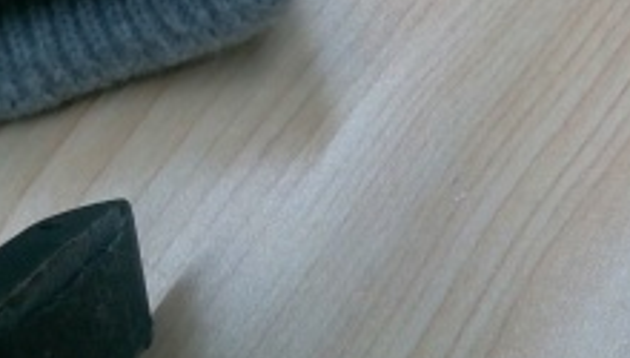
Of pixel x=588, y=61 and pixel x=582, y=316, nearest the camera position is pixel x=582, y=316.
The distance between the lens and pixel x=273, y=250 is 10 centimetres.
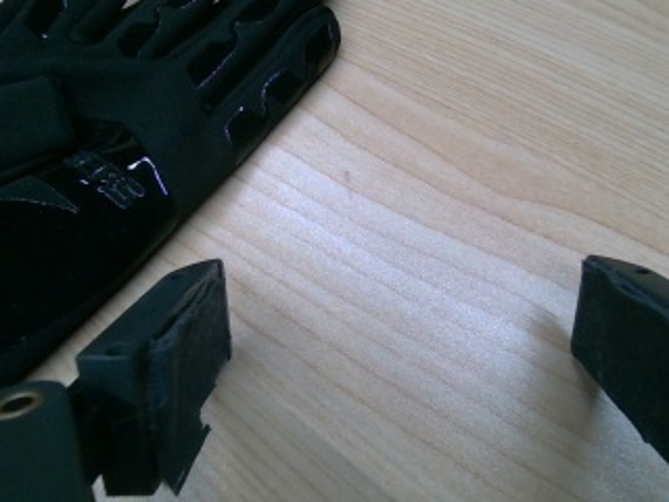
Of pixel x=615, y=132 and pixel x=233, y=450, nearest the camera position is pixel x=233, y=450.
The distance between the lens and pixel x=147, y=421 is 6 centimetres.
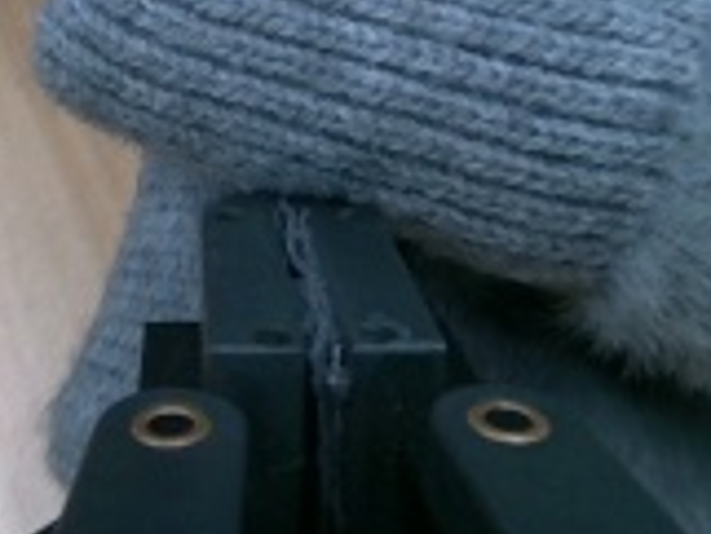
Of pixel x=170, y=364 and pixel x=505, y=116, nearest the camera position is pixel x=170, y=364.
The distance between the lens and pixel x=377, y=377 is 8 centimetres.
